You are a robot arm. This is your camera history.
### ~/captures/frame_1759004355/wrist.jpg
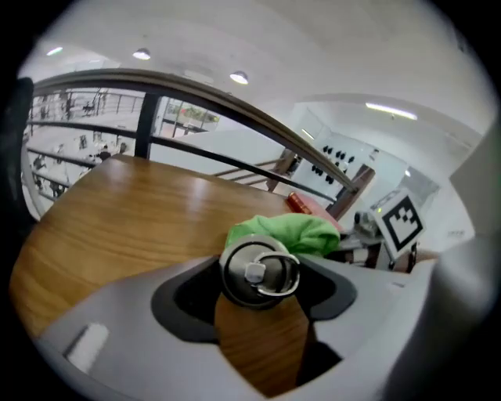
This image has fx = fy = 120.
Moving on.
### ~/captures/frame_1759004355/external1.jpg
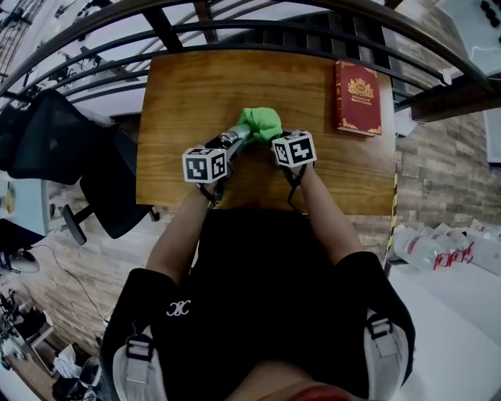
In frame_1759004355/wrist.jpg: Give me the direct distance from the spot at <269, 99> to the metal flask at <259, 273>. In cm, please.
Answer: 445.5 cm
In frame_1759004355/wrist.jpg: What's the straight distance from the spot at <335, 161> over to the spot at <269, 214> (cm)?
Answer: 365.4 cm
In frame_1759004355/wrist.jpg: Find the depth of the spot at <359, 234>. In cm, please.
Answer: 13.8 cm
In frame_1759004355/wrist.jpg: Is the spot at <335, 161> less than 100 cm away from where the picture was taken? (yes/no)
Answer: no
